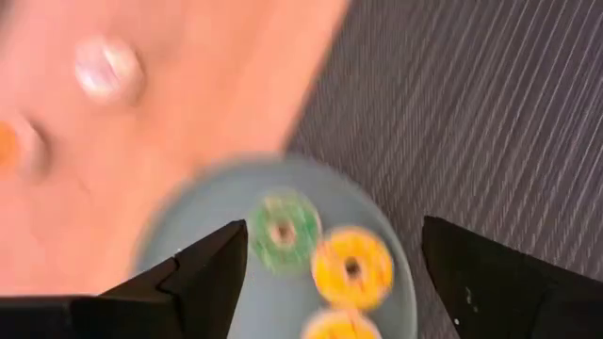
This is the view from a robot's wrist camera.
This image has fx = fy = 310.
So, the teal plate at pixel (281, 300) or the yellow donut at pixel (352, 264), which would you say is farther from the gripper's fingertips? teal plate
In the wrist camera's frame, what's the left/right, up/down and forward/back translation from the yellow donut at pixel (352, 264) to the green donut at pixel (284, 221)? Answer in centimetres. left by 4.4; up by 2.5; forward by 1.1
